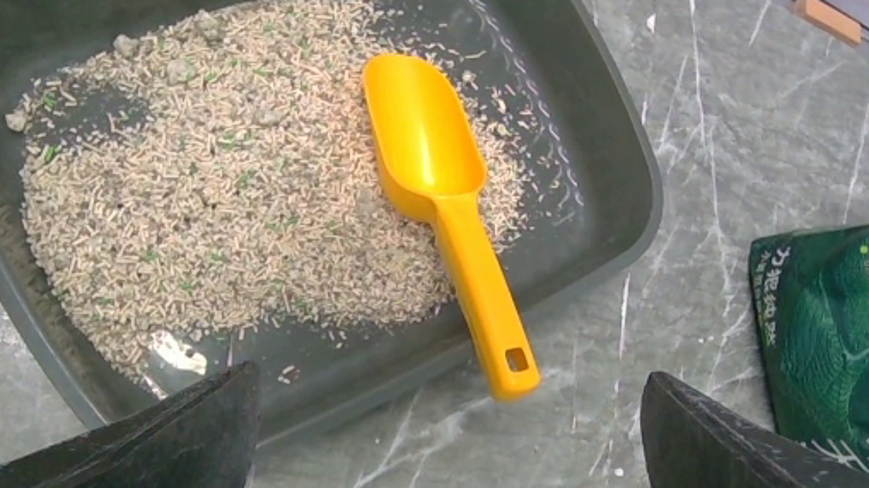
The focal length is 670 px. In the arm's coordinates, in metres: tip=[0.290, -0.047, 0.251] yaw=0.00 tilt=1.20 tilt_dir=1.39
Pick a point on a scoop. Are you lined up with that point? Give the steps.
Scoop: pixel (427, 149)
Going straight down, the gripper lands at: (296, 439)
Error right in the picture ~ 0.058 m
Error up in the picture ~ 0.162 m
Picture right, in the arm's axes = (cos(yaw), sin(yaw)) = (cos(0.00), sin(0.00)) = (1.000, 0.000)
Picture up, in the arm's axes = (-sin(yaw), cos(yaw)) = (0.000, 1.000)
Move = error right * picture right + error up * picture up = 0.058 * (1.000, 0.000) + 0.162 * (0.000, 1.000) = (0.058, 0.162) m
New position = tip + move = (0.290, -0.047) + (0.058, 0.162) = (0.348, 0.115) m
Distance to move = sqrt(0.058**2 + 0.162**2) = 0.172 m
Lined up (within 0.02 m)? 0.172 >= 0.02, so no
